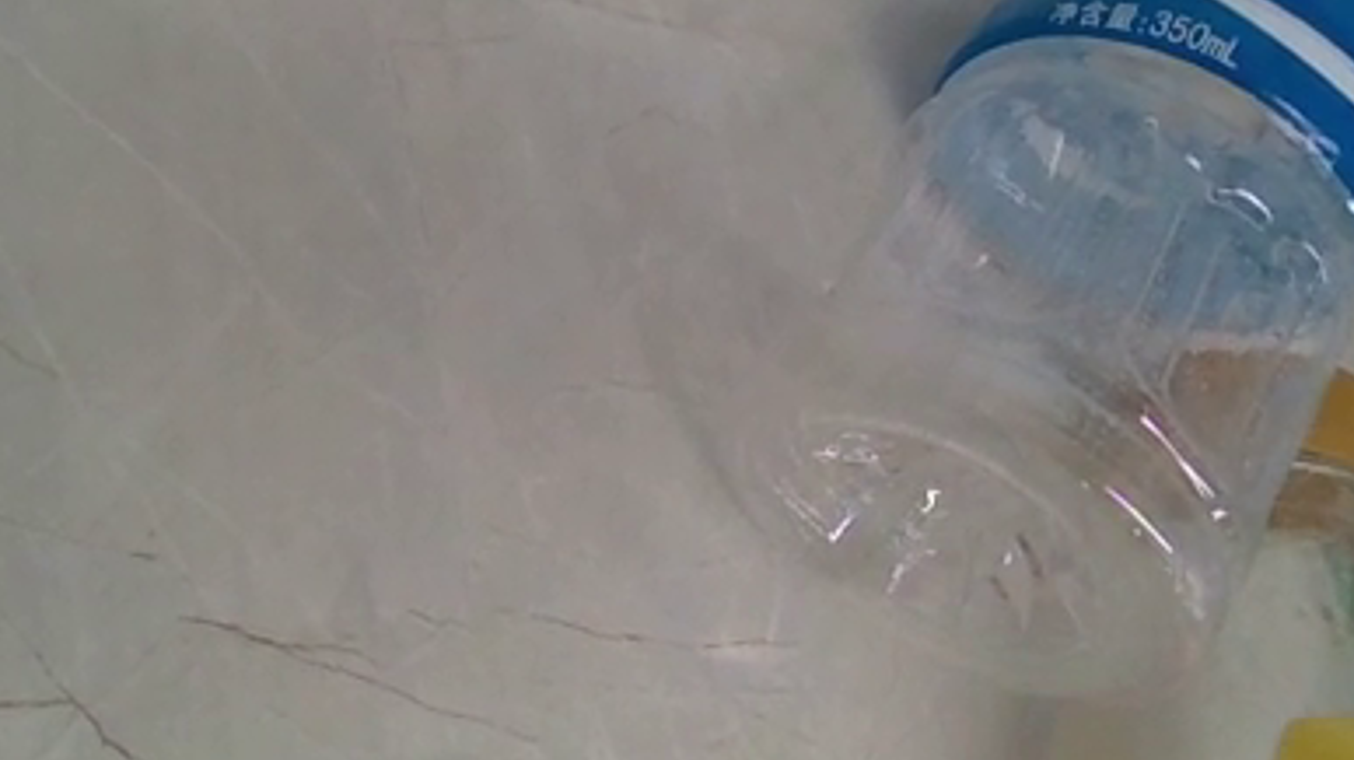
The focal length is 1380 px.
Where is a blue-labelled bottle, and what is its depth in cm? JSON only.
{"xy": [1044, 408], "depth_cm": 16.4}
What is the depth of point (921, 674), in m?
0.21
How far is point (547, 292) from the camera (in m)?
0.19
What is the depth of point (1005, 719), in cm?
21.7
